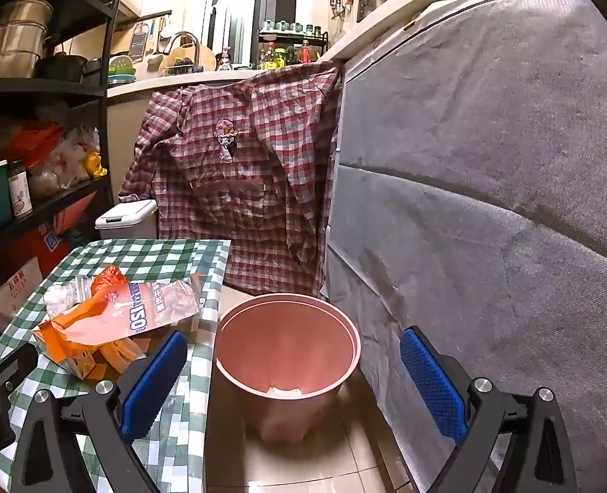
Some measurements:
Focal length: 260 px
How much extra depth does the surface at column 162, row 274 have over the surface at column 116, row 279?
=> The surface at column 162, row 274 is farther by 170 millimetres.
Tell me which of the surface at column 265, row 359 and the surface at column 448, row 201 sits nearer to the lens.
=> The nearer one is the surface at column 448, row 201.
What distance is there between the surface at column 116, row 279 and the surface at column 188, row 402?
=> Just about 219 millimetres.
